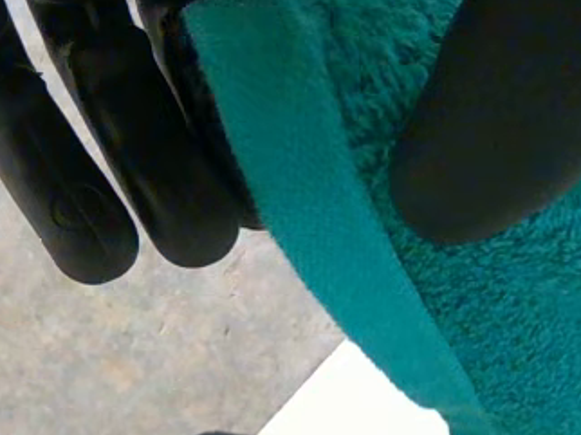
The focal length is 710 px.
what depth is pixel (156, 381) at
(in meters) about 0.671 meters
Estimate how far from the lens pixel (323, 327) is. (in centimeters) about 72.7 centimeters
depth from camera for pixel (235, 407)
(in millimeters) about 700 millimeters
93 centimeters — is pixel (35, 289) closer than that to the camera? yes
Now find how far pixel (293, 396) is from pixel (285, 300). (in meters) about 0.102 meters
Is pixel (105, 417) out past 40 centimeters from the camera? yes
